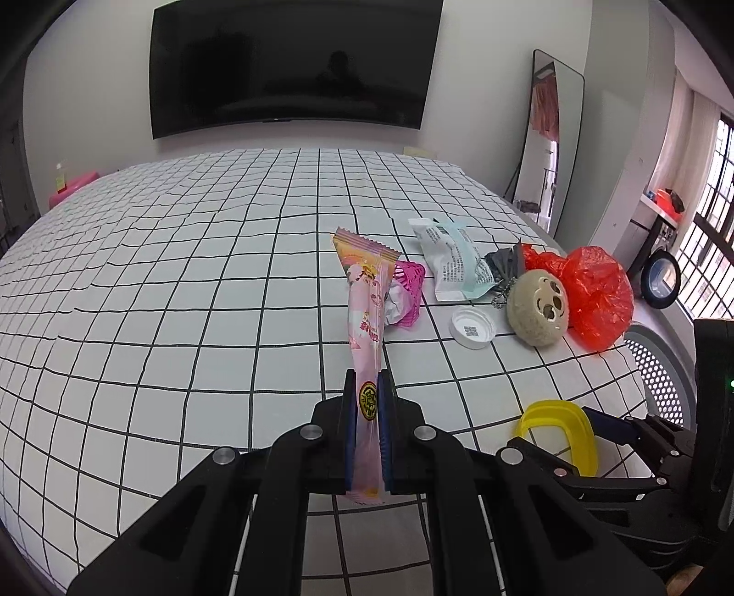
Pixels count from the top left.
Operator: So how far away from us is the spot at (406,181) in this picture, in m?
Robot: 0.479 meters.
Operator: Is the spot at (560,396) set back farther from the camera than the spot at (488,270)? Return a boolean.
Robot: False
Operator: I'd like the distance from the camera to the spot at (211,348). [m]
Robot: 0.182 meters.
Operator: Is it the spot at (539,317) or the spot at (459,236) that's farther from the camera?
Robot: The spot at (459,236).
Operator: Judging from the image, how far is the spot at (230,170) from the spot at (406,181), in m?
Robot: 0.340 meters.
